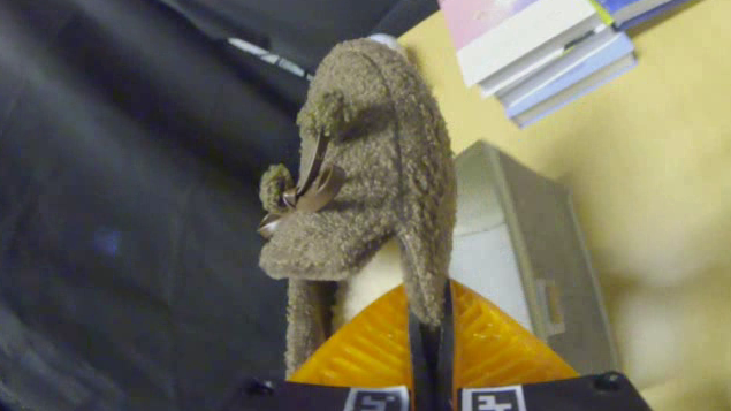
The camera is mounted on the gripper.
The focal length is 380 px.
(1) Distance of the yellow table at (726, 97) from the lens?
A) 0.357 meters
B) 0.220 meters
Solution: B
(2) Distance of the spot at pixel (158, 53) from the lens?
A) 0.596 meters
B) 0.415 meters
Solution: A
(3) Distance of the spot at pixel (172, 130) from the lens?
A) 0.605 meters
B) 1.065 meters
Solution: A
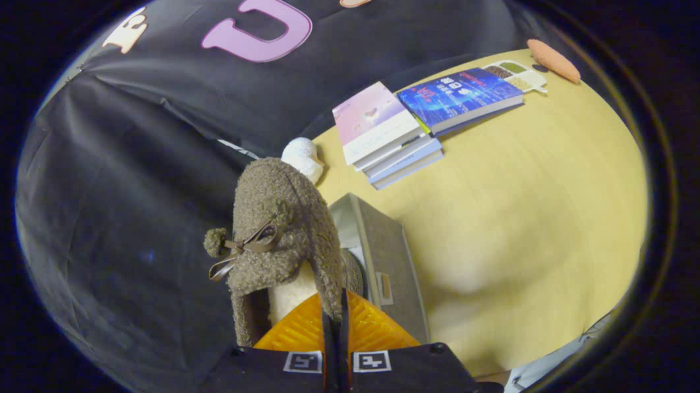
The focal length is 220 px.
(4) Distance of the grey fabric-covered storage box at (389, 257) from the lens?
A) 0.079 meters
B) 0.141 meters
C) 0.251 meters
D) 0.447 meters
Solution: C
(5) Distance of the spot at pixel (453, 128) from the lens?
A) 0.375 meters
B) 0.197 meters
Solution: A
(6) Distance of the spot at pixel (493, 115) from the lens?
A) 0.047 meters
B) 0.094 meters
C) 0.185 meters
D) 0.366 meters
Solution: D
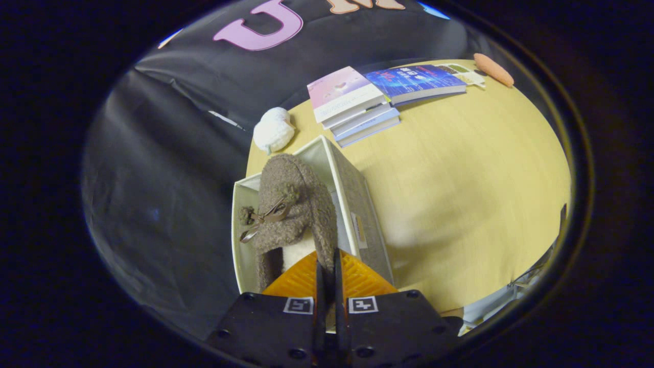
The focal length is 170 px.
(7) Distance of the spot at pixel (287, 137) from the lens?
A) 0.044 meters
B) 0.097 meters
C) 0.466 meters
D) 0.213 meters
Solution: C
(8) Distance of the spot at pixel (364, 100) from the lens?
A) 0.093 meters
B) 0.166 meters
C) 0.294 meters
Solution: C
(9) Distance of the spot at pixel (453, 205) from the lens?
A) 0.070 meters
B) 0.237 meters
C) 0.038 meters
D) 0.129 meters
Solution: B
